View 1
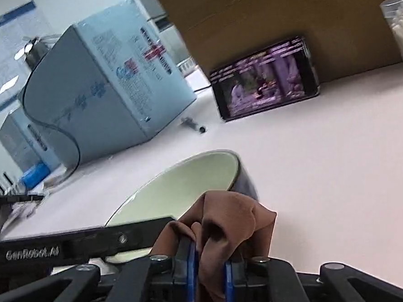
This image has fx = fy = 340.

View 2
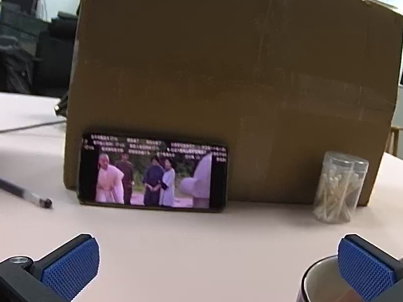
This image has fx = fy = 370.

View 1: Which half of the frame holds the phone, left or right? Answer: right
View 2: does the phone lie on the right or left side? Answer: left
